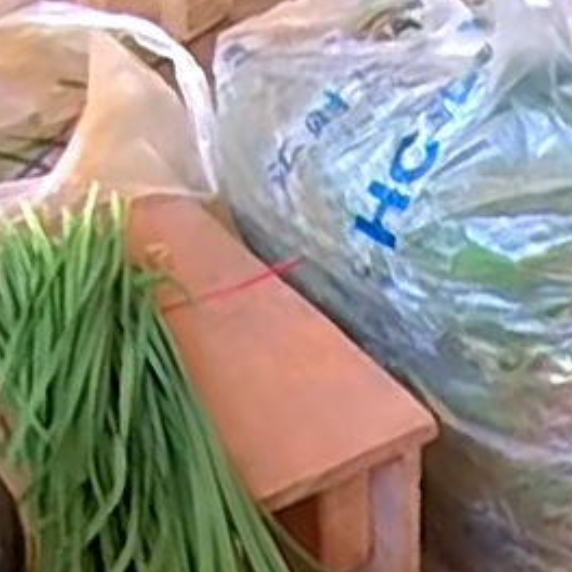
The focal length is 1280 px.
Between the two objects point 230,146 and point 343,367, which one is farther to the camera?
point 230,146

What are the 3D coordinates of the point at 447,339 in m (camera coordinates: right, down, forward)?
(0.114, 0.037, 0.899)

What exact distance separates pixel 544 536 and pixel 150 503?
32.9 cm

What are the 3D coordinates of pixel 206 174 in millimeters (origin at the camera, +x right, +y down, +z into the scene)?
(-70, -100, 1163)

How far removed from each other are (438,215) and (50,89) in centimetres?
59.5

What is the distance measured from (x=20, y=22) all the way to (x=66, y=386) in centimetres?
55.3

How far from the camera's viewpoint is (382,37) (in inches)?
42.89

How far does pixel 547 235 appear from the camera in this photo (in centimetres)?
83.4

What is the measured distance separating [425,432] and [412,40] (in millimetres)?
363

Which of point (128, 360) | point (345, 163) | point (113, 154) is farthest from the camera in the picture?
point (113, 154)

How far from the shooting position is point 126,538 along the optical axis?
2.315 feet

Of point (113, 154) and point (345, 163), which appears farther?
point (113, 154)

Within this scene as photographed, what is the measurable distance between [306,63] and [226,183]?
5.20 inches

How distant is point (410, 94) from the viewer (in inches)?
37.91

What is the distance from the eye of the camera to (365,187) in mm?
942

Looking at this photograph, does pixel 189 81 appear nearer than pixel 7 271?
No

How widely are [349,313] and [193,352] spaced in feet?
0.40

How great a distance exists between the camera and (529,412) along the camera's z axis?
88.9 centimetres

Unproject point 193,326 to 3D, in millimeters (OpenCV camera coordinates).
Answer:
(-69, 30, 980)

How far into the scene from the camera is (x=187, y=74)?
1.20 meters

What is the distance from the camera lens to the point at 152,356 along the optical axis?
864 millimetres

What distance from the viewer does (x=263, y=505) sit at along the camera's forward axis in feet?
2.68

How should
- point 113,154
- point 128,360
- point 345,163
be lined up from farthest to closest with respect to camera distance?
point 113,154
point 345,163
point 128,360
